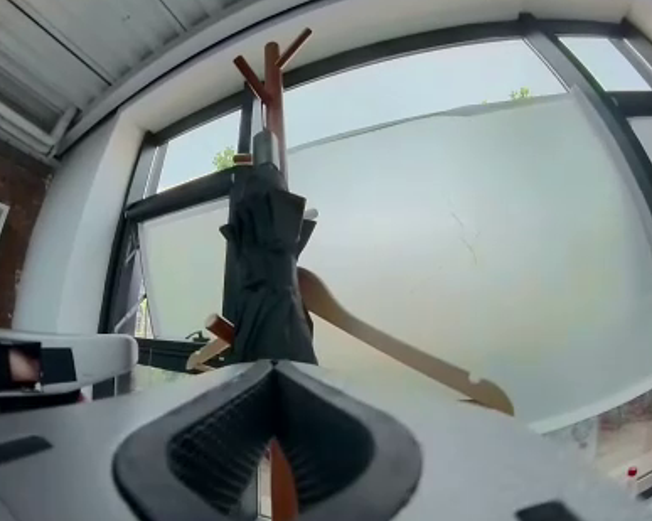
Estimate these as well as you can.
Of the surface at column 98, row 277 and the surface at column 268, row 236, which lies nearer to the camera?
the surface at column 268, row 236

Can you tell how much farther the camera is from the surface at column 219, row 218 than from the surface at column 469, row 280?
approx. 36.2 cm

Quick one: depth of the surface at column 487, row 130?
approx. 89.5 cm

How far into the scene is the surface at column 174, row 300, counting from the camera?
approx. 116.5 cm

How far apart, point to point, are the surface at column 98, row 277 and the surface at column 268, row 236?
approx. 145.3 cm

Tell me how far into the scene the surface at column 275, row 7 sits, measured from the camera.
approx. 91.9 cm

What's the straight distance from the surface at column 219, row 218 over to the surface at column 174, row 300?
approx. 50.2 cm

